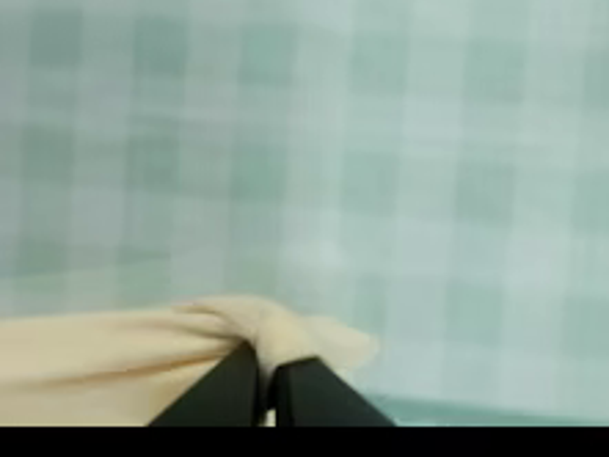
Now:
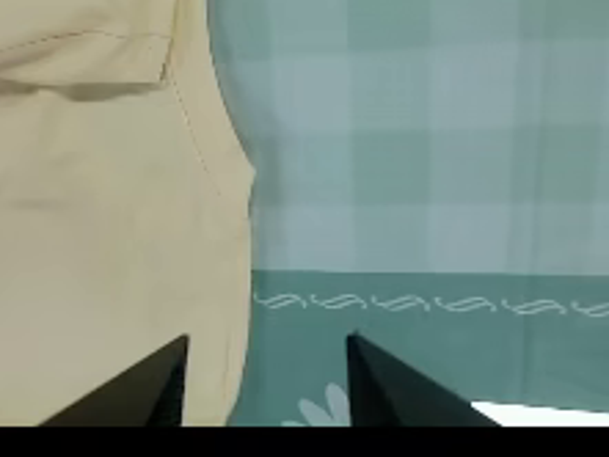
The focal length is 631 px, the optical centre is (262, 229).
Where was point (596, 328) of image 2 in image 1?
out of view
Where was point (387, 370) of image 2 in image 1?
on the gripper
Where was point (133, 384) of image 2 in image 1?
on the gripper
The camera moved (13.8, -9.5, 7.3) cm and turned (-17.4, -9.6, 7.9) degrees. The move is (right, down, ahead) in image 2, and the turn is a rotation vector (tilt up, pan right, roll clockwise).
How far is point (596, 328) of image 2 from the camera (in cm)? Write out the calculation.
In image 1: out of view, so can't triangulate
Estimated depth ≈ 35.2 cm
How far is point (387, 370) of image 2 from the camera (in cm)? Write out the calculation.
In image 1: it moves with the camera, so can't triangulate
Estimated depth ≈ 16.4 cm
